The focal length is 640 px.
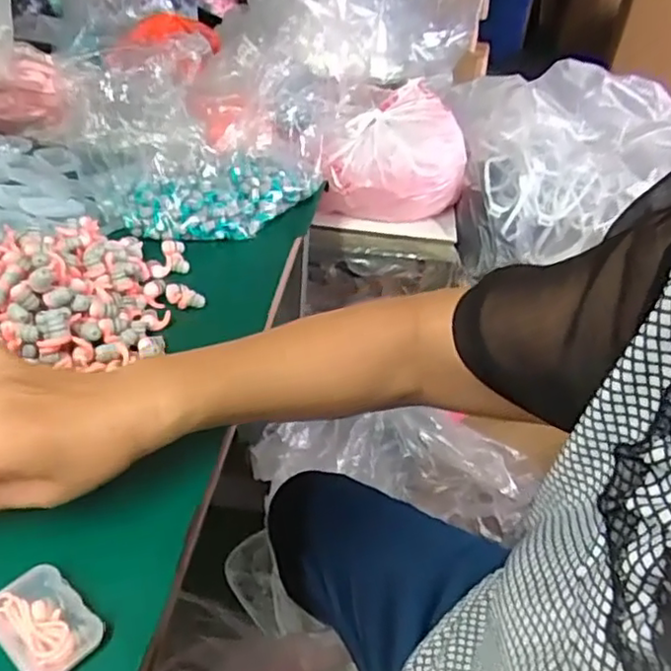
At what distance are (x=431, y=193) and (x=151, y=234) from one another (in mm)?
368

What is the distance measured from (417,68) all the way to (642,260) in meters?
0.911

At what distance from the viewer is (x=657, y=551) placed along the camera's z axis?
0.756 feet

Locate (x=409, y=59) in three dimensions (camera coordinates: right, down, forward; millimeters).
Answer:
(124, -466, 1085)

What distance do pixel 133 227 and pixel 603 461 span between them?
18.82 inches

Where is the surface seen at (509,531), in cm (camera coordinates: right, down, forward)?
(27.6, 31.1, 102.0)

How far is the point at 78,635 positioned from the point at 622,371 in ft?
0.922

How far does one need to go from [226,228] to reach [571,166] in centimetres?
49.7

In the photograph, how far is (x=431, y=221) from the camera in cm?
86.0

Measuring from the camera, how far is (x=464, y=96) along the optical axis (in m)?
1.071

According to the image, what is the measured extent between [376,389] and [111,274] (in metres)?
0.250

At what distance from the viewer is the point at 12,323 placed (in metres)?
0.444

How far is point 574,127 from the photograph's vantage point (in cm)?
92.0

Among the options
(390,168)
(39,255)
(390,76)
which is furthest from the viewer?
(390,76)

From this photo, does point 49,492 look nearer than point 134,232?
Yes

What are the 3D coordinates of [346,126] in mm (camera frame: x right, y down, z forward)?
(14, -255, 785)

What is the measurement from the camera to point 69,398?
1.096ft

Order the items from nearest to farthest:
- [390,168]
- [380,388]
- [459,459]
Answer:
[380,388] < [390,168] < [459,459]

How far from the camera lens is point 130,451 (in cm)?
34.3

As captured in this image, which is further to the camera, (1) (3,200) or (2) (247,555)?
(2) (247,555)

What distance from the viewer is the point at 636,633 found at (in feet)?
0.748

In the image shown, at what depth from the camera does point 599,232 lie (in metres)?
0.854

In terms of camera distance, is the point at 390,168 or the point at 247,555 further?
the point at 247,555
